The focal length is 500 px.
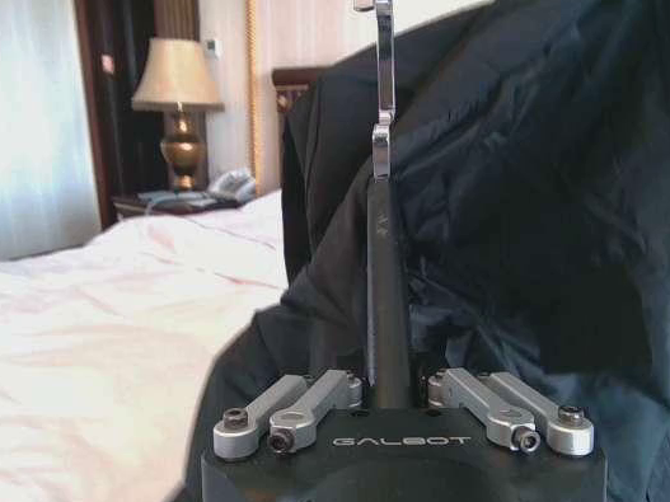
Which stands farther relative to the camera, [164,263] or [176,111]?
[176,111]

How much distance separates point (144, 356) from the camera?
854 mm

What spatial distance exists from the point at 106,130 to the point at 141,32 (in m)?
0.707

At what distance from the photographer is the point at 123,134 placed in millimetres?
3543

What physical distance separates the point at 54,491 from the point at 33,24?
3439 millimetres

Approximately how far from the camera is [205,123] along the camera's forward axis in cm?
280.0

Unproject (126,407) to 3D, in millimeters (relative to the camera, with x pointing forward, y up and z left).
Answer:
(706, -217, 288)

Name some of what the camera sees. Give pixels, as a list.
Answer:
- clothes [561, 193]

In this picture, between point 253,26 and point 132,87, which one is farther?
point 132,87

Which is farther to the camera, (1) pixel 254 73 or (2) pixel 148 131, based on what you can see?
(2) pixel 148 131

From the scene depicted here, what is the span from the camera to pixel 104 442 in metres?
0.629

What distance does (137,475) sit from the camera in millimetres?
576

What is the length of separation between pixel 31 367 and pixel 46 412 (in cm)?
15.9

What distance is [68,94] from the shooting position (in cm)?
337.0

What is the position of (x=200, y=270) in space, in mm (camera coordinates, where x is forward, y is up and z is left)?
(1327, -50, 349)

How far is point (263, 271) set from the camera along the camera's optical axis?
1.210 meters

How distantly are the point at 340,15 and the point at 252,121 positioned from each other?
70.4 centimetres

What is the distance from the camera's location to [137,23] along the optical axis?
343.4 centimetres
